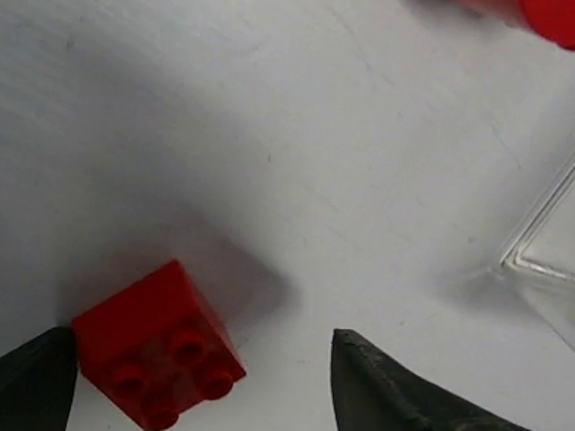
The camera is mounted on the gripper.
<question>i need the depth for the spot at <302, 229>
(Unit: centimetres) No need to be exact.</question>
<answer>16 cm</answer>
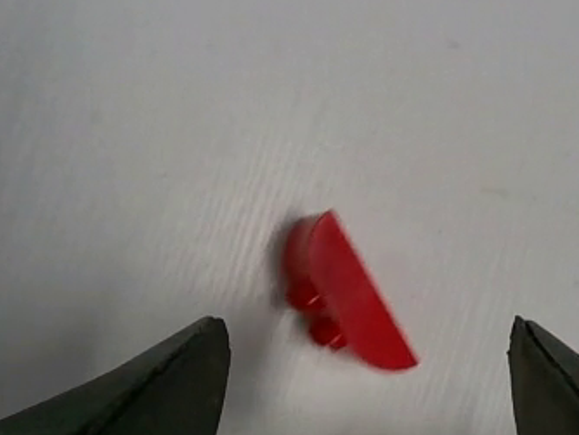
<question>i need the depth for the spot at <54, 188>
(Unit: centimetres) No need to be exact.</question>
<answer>24 cm</answer>
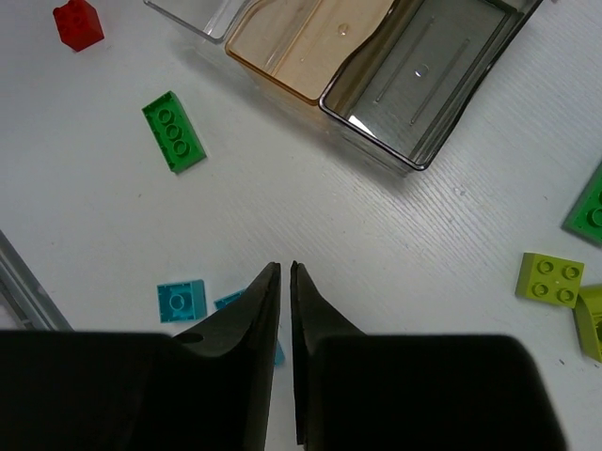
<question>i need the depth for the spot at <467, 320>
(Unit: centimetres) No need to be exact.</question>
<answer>27 cm</answer>
